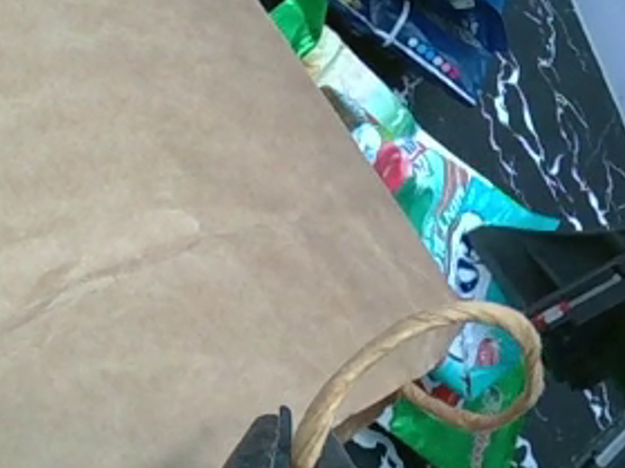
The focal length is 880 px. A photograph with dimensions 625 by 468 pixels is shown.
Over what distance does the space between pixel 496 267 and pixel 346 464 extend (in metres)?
0.381

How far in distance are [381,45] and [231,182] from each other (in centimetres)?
34.0

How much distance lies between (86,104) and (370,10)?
342mm

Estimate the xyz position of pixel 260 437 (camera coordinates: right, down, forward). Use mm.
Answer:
(-8, 31, 130)

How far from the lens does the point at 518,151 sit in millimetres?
651

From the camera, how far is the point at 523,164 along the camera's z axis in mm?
651

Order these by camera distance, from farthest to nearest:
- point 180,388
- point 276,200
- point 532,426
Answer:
1. point 532,426
2. point 276,200
3. point 180,388

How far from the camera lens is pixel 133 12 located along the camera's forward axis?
0.858ft

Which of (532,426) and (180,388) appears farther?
(532,426)

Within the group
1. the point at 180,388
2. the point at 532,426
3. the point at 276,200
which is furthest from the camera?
the point at 532,426

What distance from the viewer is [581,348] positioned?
0.448 m

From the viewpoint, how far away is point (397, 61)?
1.969 feet

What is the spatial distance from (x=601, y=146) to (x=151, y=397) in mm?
603

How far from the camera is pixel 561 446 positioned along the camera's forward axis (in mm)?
605

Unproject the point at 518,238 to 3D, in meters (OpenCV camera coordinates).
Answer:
(0.113, 0.003, 0.487)

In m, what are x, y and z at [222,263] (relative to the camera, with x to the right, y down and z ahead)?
(-0.022, 0.007, 0.214)

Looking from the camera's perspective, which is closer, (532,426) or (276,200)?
(276,200)

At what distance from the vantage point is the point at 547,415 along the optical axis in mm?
602

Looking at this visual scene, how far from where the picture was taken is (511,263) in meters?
0.480

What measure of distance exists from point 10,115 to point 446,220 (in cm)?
33.2

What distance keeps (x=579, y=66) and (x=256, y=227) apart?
0.560 metres

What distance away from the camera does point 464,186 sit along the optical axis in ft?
1.715
